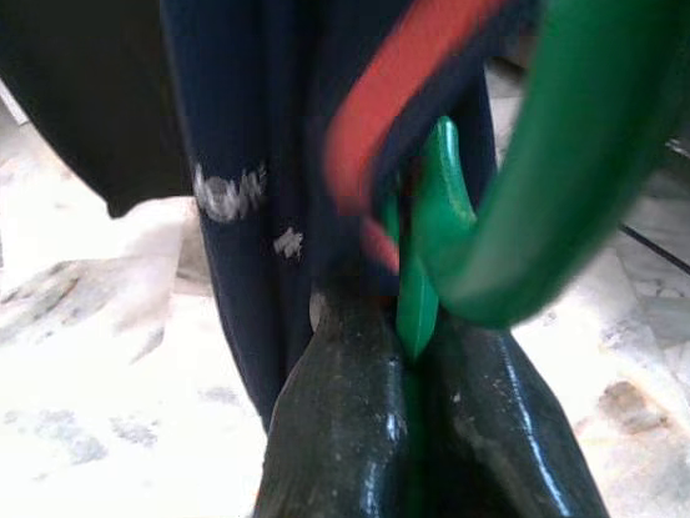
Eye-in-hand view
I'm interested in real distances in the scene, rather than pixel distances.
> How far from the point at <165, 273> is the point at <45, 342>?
9.3 inches
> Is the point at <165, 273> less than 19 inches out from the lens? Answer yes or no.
No
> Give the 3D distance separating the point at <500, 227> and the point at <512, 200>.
0.2 inches
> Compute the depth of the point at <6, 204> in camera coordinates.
43.2 inches
